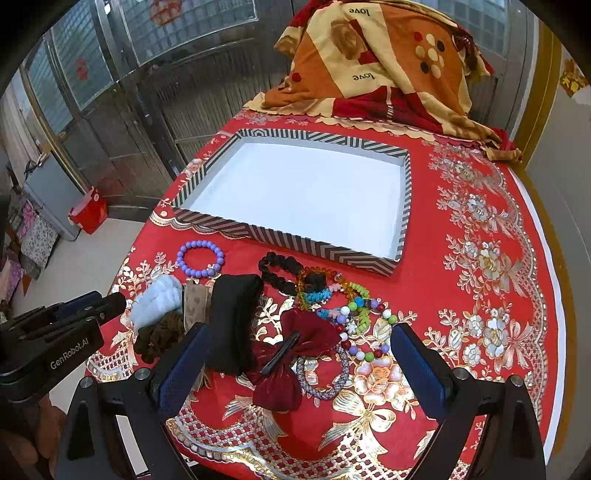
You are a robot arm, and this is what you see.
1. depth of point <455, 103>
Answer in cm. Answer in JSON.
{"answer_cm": 37.9}
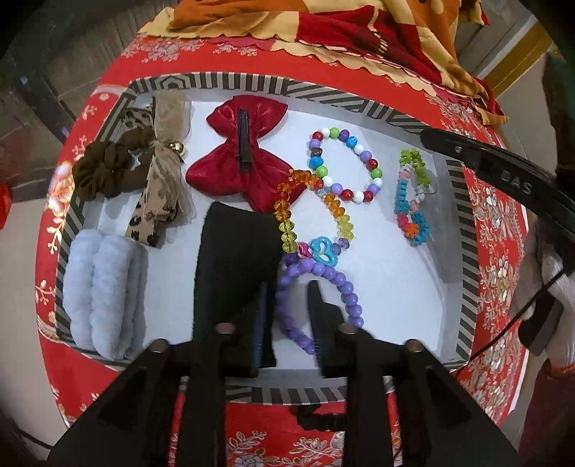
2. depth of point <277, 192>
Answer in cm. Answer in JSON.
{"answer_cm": 14.3}
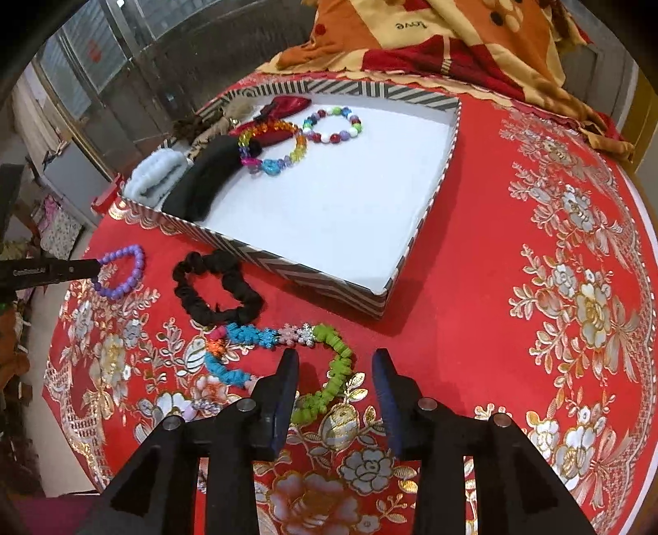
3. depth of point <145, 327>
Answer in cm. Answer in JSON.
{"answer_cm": 16.6}
